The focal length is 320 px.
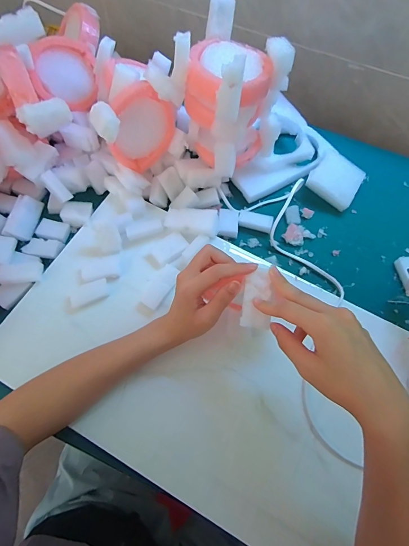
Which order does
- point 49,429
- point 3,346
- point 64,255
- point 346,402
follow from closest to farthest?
point 346,402
point 49,429
point 3,346
point 64,255

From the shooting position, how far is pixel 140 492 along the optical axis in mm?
504

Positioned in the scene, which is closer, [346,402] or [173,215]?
[346,402]

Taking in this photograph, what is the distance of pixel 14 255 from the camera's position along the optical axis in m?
0.432

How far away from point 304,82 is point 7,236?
612 millimetres

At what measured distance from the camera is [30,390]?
33.3 cm

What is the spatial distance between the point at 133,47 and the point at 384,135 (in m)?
0.578

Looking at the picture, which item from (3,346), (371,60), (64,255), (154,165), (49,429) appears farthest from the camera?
(371,60)

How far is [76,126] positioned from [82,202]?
0.111m

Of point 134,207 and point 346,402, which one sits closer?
point 346,402

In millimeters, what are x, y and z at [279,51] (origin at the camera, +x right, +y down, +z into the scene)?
(84, -248, 359)

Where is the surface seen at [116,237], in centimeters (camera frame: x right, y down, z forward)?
(-12.1, -5.0, 44.4)

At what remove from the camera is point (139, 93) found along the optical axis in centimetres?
40.4

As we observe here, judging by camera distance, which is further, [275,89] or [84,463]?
[84,463]

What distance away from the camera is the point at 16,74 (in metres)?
0.378

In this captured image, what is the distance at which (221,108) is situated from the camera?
1.146ft

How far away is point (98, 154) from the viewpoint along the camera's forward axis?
0.485 metres

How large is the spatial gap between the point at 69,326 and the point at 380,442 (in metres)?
0.346

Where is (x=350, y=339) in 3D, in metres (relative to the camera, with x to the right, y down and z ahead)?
(0.106, 0.048, 0.235)

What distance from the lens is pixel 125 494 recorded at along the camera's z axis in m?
0.490

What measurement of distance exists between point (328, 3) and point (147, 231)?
0.487m

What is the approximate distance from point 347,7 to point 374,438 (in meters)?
0.635

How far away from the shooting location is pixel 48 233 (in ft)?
1.508
